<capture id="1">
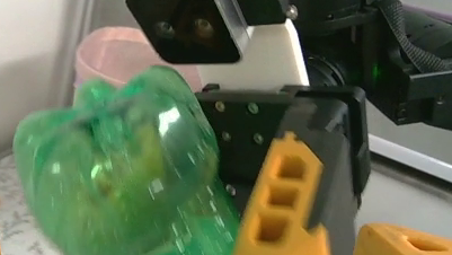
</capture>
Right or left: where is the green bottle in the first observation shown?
left
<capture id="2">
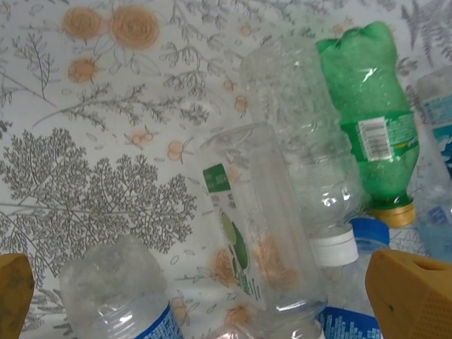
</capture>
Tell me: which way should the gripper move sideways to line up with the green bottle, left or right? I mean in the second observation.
right
